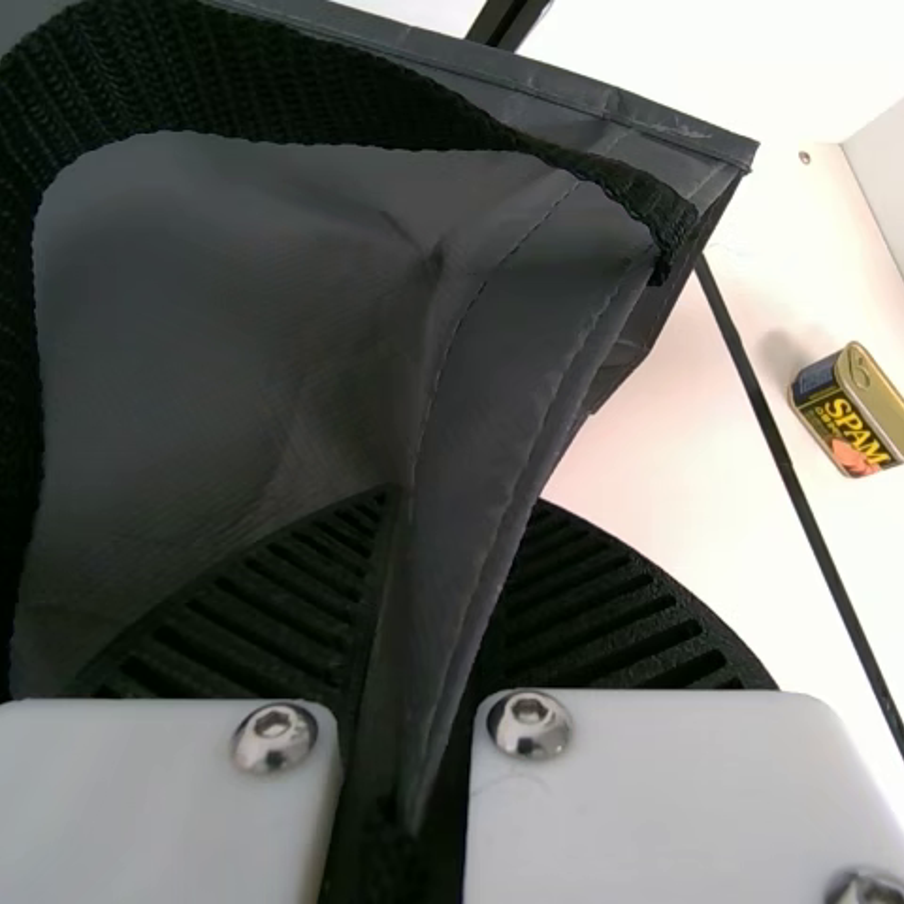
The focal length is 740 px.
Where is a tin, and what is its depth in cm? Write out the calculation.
Location: (855, 413)
Edges: (817, 362), (895, 466)
Size in the image = √((895 − 817)² + (466 − 362)²) = 130 px
Physical size ≈ 9.6 cm
Distance = focal length × physical size ÷ size in the image = 740 × 9.6 ÷ 130 = 54.6 cm
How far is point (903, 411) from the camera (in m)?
0.550
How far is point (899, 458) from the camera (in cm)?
53.5
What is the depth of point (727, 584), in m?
0.462
